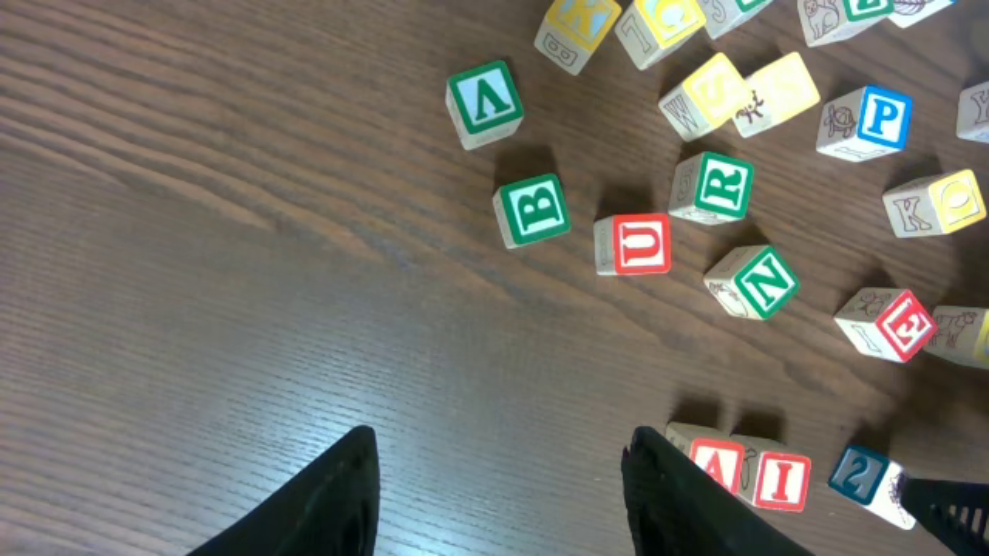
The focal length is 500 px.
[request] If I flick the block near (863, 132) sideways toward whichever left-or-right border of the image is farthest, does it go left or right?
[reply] Left.
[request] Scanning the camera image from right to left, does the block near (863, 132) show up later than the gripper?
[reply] No.
